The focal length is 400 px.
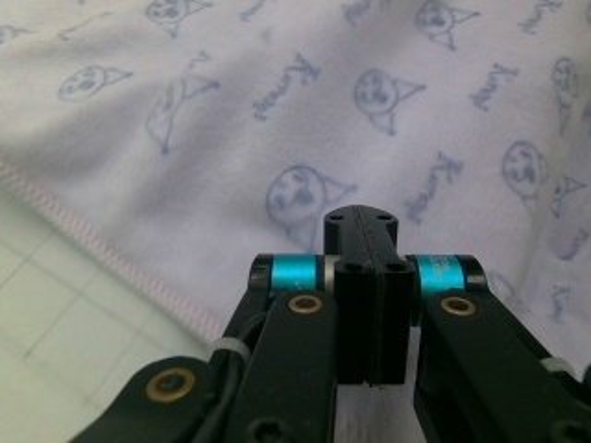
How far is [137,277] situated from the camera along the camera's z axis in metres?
0.123

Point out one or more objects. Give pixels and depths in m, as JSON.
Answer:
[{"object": "stitched hem", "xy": [72, 226], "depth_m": 0.134}]

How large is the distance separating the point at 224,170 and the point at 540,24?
0.480 feet

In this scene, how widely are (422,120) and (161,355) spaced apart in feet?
0.375

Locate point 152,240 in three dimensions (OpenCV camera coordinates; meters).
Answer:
(-0.045, 0.006, 0.129)

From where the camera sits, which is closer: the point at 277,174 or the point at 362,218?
the point at 362,218

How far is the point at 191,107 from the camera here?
15.6cm

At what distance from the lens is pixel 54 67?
172 millimetres

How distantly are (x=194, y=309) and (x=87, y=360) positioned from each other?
0.031 metres

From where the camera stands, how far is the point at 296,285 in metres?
0.086

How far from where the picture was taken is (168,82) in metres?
0.164

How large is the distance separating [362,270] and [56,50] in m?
0.173

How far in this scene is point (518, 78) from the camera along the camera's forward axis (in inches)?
5.87

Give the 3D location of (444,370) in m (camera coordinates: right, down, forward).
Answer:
(0.024, 0.024, 0.064)

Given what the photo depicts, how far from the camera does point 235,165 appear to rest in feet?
0.461

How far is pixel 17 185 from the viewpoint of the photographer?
145mm

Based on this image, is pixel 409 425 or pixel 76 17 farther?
pixel 76 17

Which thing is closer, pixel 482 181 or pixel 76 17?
pixel 482 181
